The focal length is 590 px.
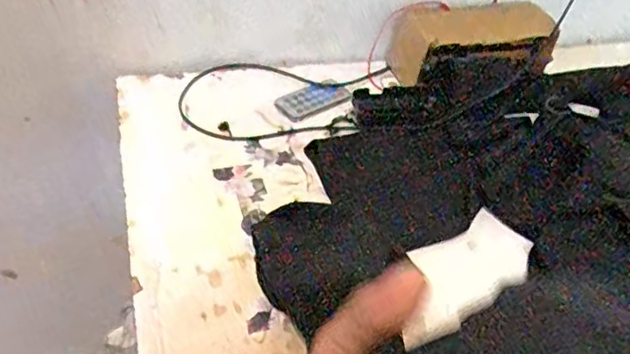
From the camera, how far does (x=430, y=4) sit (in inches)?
26.03

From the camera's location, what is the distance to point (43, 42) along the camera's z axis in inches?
20.63

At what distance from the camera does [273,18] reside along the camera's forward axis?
0.623 m

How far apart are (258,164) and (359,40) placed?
0.729 ft

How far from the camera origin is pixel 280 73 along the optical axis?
2.222 ft

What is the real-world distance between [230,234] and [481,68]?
32.8 cm

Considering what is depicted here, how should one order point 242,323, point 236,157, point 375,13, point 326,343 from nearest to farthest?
point 326,343
point 242,323
point 236,157
point 375,13

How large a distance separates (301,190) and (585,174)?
0.262m

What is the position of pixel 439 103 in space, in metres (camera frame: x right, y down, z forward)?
(0.127, -0.075, 0.605)

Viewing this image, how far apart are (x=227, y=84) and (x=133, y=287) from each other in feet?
0.878

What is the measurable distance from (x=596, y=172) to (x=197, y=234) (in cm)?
36.6

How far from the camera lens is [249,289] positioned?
465 millimetres

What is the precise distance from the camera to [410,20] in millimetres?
671

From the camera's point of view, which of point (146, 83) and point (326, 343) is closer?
point (326, 343)

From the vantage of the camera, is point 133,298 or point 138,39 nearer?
point 133,298

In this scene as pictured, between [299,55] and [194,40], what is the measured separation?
13.3cm

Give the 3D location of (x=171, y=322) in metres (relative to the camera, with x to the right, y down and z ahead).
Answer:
(-0.107, 0.108, 0.440)

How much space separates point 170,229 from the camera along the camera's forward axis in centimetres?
50.5

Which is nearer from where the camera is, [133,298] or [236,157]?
[133,298]

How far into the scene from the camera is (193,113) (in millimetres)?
617

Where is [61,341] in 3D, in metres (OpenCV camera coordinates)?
(-0.188, 0.122, 0.438)

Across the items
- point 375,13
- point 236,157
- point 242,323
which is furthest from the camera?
point 375,13

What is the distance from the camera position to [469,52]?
0.635 m
